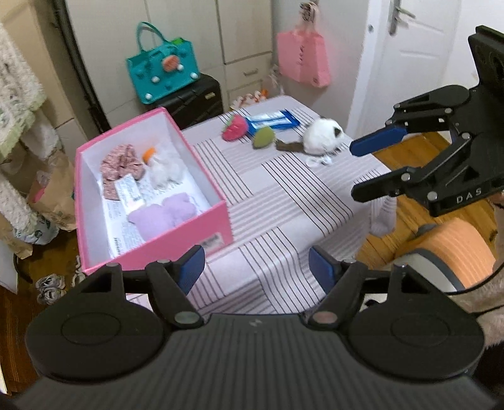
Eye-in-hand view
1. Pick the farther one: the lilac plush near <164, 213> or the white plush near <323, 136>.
The white plush
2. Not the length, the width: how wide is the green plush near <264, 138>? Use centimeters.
5.5cm
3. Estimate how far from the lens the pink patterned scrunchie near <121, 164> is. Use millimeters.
420mm
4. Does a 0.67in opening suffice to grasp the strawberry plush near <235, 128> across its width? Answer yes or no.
No
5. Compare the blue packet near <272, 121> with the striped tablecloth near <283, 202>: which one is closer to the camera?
The striped tablecloth
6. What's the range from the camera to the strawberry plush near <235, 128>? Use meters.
0.499m
